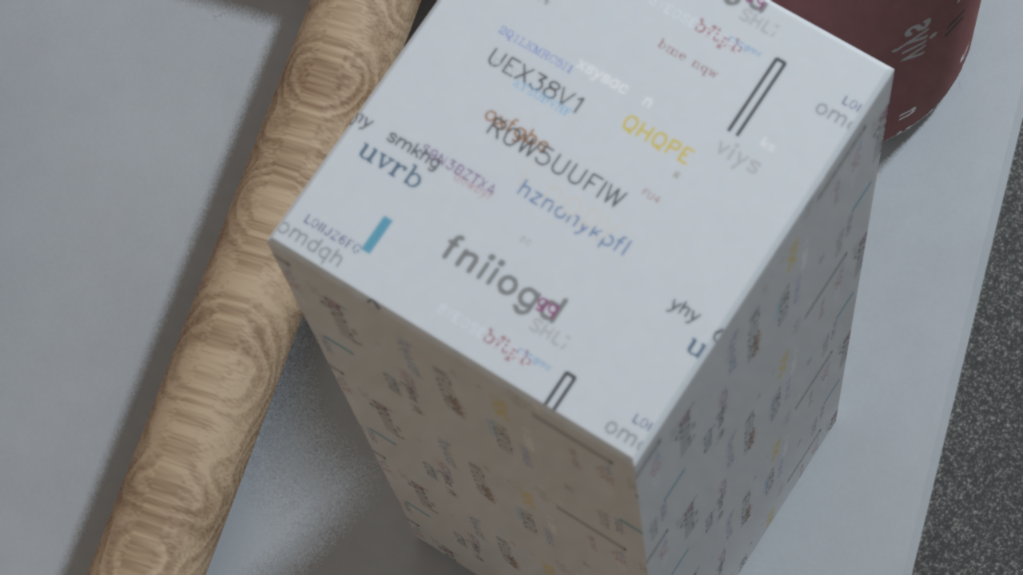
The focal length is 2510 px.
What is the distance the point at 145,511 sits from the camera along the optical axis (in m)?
0.55

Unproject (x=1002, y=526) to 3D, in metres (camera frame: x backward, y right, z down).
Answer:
(-1.444, 0.283, 0.138)

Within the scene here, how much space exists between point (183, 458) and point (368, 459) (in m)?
0.05

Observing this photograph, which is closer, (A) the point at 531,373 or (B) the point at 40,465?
(A) the point at 531,373

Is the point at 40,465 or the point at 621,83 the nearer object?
the point at 621,83

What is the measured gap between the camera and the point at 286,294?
1.860 ft

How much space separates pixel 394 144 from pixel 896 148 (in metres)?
0.23

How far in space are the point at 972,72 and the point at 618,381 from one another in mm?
254

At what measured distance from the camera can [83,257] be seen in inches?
23.48

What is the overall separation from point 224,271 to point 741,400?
17.9cm

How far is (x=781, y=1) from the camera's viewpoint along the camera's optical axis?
510mm

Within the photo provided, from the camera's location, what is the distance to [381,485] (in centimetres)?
57.3

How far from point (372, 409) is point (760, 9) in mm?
115

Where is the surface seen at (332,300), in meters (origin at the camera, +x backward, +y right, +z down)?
(-0.389, -0.028, 0.002)

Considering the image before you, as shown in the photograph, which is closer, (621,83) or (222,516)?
(621,83)

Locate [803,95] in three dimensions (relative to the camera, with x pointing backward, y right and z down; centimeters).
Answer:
(-37.9, 4.4, -2.9)

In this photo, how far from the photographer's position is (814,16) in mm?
513

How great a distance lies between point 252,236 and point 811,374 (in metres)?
0.14

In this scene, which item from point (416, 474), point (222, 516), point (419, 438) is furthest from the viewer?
point (222, 516)

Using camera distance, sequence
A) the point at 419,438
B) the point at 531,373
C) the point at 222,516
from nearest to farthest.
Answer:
the point at 531,373 < the point at 419,438 < the point at 222,516

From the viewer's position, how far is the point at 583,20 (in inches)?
15.18

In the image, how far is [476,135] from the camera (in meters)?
0.38

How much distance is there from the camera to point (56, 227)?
60.0 cm
